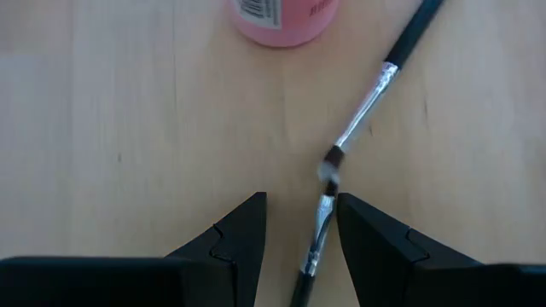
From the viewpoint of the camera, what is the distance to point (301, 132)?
113 mm

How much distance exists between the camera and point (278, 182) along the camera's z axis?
0.366 ft

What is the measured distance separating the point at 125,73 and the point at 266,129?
67 mm

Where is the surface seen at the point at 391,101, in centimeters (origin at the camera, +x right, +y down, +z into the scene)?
(4.8, -2.3, 11.4)

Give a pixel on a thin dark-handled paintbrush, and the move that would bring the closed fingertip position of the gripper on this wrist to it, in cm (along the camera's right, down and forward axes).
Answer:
(317,234), offset (0.6, 1.2, -0.1)

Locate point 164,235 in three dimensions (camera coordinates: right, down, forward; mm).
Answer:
(-45, 32, 111)

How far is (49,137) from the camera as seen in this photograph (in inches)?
4.63

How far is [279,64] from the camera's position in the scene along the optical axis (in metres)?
0.118

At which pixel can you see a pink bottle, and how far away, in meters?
(281, 20), 0.096 meters

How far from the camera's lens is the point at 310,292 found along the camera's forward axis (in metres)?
0.105

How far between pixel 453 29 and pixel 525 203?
7.6cm

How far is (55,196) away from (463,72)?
178 mm

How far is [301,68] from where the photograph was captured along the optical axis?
11.7 centimetres

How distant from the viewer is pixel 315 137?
11.3 centimetres

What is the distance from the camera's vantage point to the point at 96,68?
0.121 meters

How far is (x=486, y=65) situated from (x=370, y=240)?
0.312 feet
